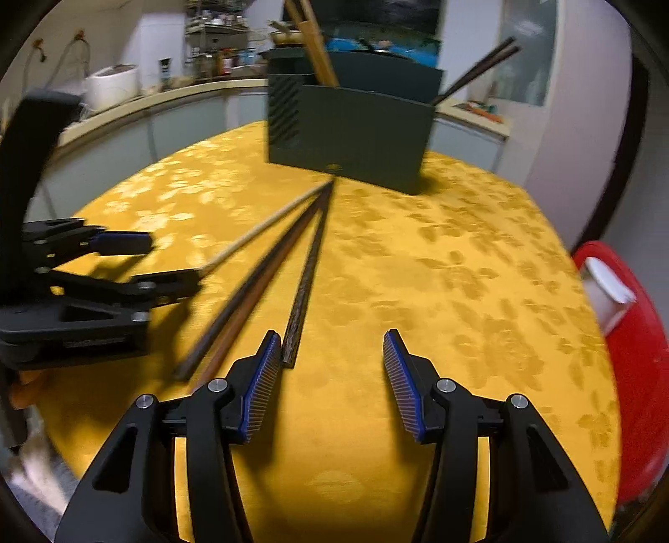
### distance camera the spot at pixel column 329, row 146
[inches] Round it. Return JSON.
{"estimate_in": 11}

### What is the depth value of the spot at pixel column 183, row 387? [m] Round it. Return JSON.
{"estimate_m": 0.11}

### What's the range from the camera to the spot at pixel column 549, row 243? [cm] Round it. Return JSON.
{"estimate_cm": 27}

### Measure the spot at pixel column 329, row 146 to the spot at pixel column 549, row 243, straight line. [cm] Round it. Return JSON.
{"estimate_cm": 33}

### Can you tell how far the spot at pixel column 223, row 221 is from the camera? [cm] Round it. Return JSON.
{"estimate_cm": 21}

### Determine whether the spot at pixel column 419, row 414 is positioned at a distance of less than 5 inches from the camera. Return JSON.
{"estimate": true}

